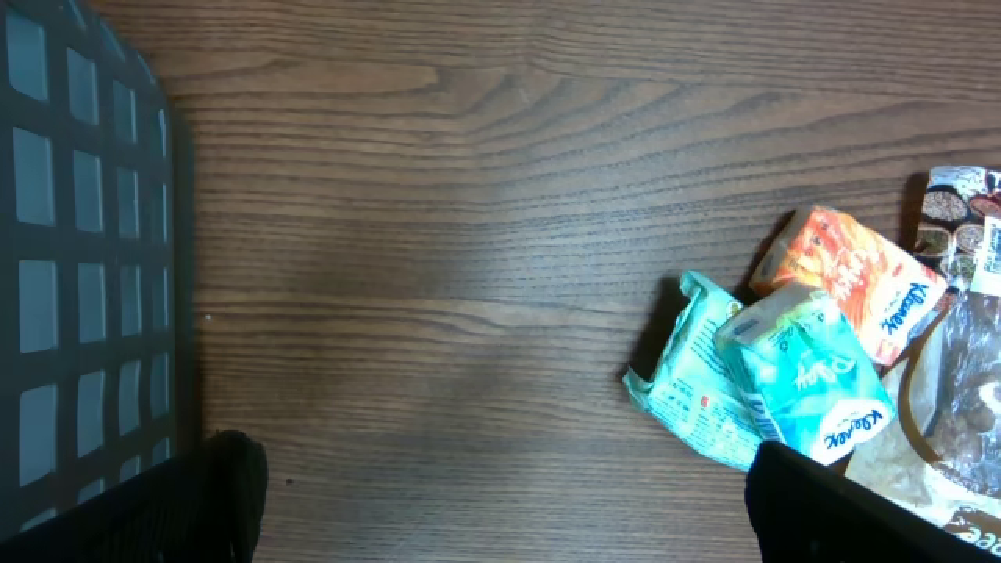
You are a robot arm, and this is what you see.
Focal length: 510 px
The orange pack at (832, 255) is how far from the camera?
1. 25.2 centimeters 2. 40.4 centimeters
1
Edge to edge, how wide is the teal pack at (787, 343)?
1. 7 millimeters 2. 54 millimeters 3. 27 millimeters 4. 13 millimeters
2
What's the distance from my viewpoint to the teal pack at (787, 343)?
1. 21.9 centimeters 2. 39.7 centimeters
1
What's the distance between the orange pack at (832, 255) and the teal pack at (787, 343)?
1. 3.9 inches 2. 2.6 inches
2
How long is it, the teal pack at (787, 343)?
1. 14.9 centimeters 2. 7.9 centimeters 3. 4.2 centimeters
2
